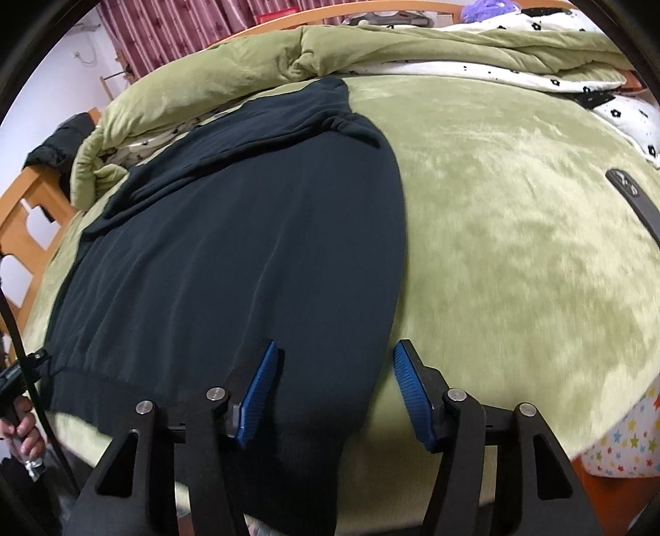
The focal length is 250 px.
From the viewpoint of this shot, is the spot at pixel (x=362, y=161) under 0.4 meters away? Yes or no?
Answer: Yes.
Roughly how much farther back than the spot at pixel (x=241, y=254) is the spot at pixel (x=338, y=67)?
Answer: 0.273 meters.
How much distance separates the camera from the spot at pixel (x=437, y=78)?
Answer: 0.342 meters.
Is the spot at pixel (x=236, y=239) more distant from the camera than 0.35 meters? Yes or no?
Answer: No.
